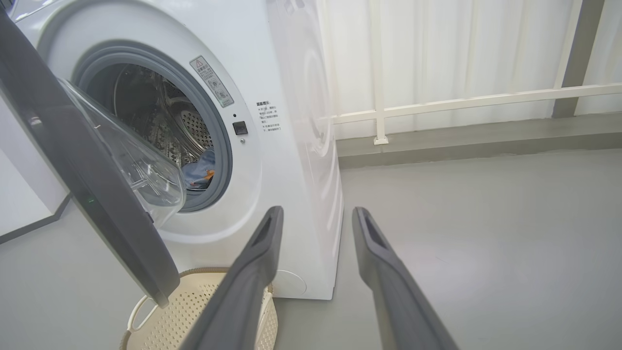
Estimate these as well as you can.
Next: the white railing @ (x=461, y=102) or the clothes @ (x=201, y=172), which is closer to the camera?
The clothes is nearer.
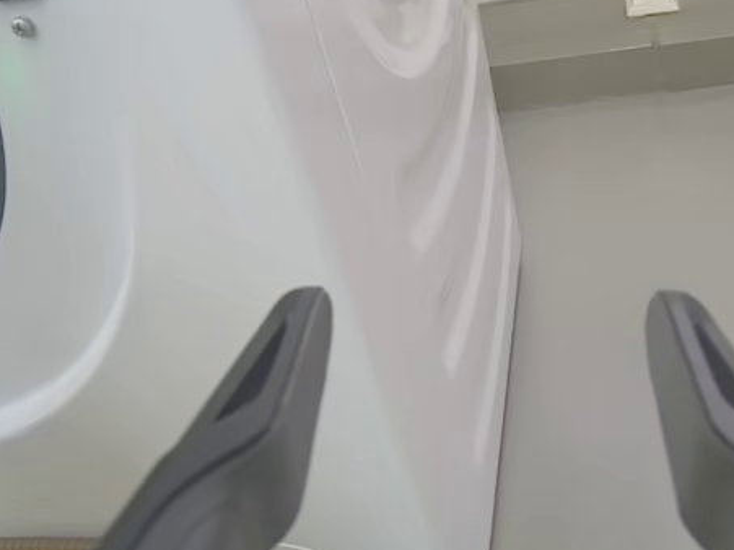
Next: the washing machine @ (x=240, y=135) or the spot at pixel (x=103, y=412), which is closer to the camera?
The washing machine @ (x=240, y=135) is nearer.
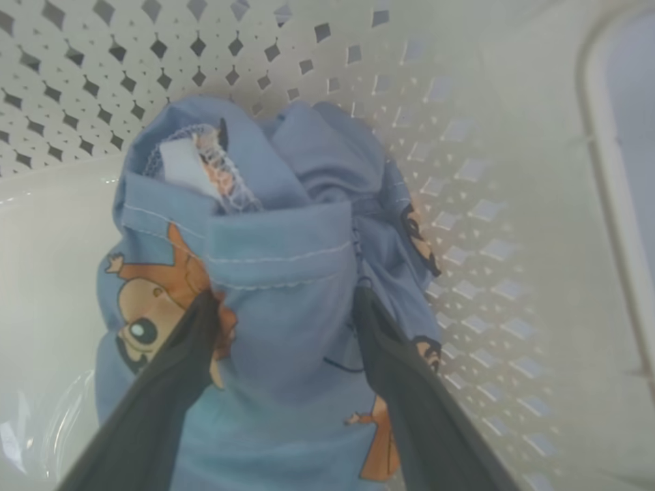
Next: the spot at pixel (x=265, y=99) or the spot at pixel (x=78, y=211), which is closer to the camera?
The spot at pixel (x=265, y=99) is nearer.
